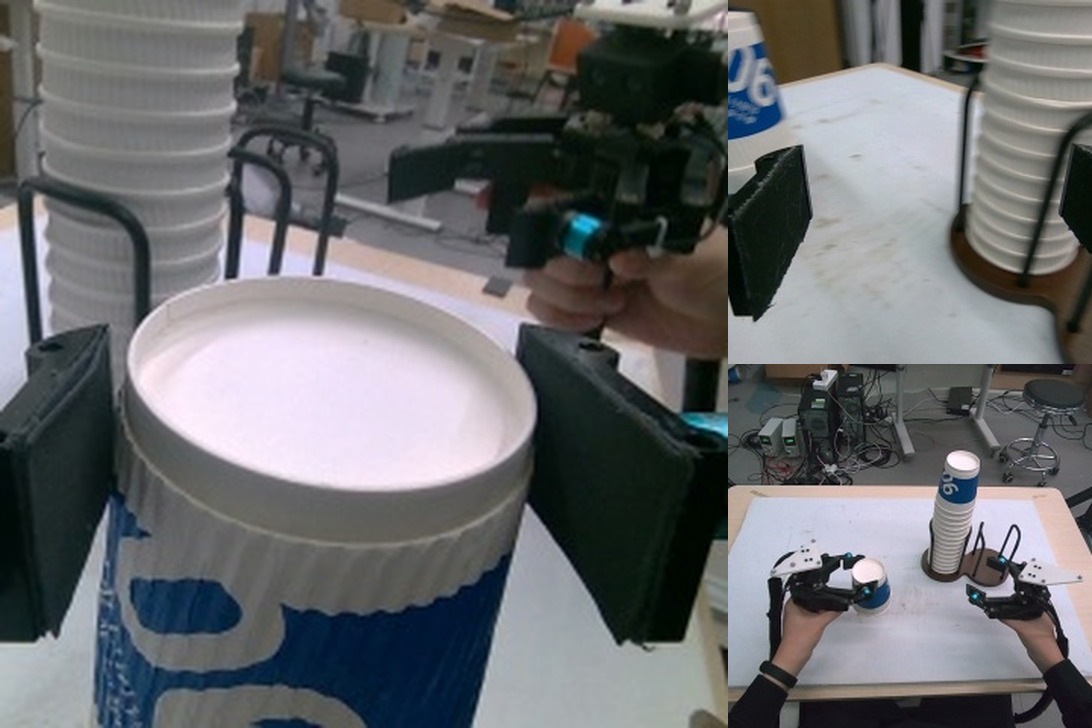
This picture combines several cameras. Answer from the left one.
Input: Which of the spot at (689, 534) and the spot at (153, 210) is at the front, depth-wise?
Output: The spot at (689, 534).
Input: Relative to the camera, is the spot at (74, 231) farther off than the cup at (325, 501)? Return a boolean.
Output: True
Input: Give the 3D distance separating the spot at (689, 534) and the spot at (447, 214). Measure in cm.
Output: 312.5 cm.
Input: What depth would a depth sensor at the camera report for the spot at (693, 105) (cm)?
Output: 29.6 cm.
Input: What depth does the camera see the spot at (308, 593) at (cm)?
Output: 7.5 cm.
